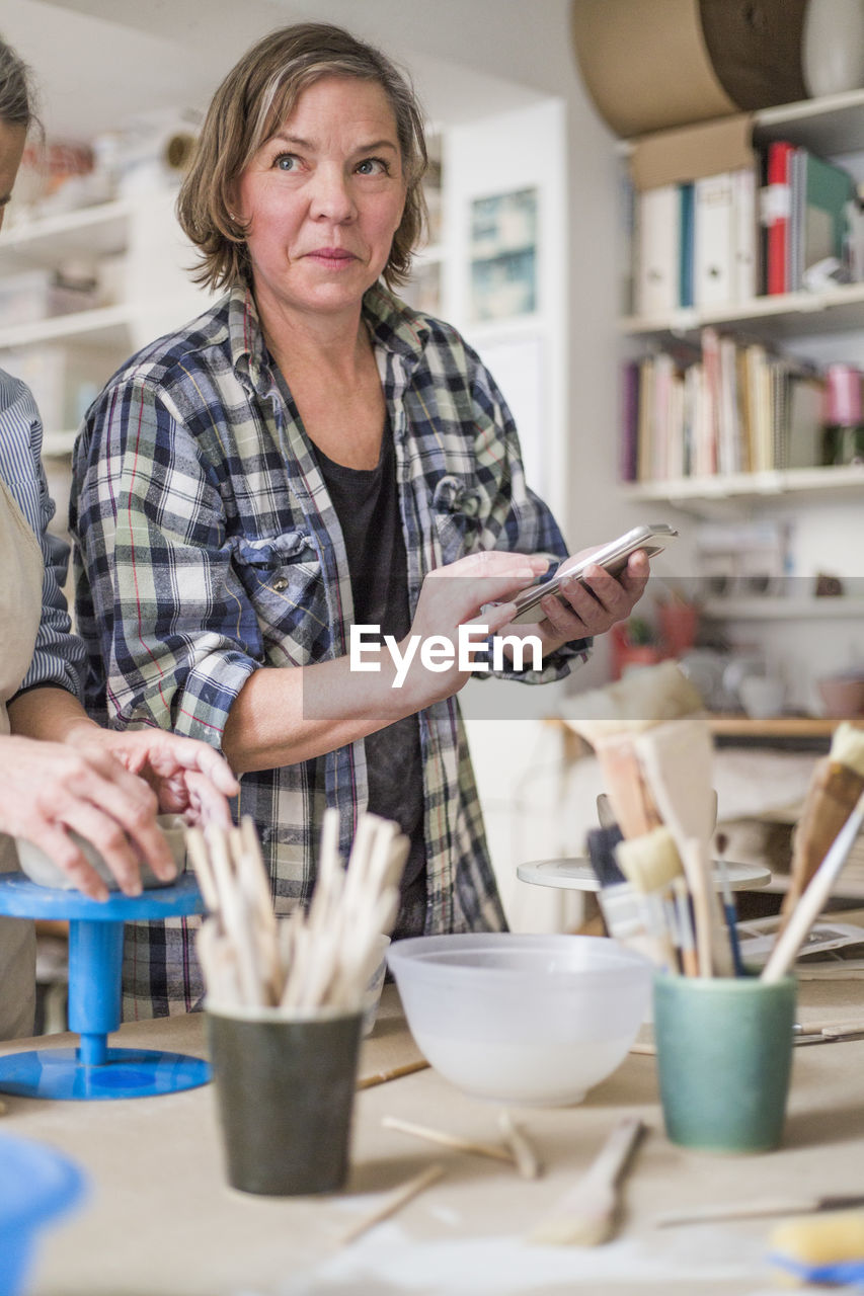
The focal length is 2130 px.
Query: closer one? the bundle of wooden sticks / the white plate
Result: the bundle of wooden sticks
Query: What's the length of the vector from the translucent bowl at <523, 1009> to the white plate at <586, 878>? Answer in metres.
Result: 0.40 m
Query: Where along the depth axis is the translucent bowl at <523, 1009>, counting from the camera? Answer in metres.
Result: 1.71 m
Query: I need the actual distance from the bundle of wooden sticks at <301, 938> to point <44, 843>, not the on-screen one. Answer in metres.
Result: 0.31 m
